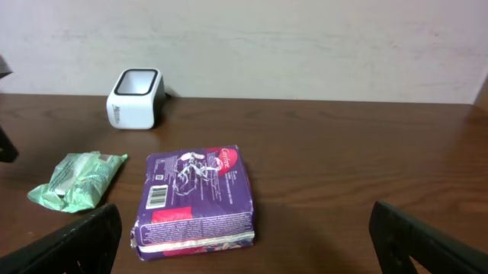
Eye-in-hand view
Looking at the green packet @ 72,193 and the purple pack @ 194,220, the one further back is the green packet.
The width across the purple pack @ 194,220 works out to 10.6 centimeters.
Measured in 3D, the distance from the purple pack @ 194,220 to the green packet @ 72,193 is 16.6 centimeters.
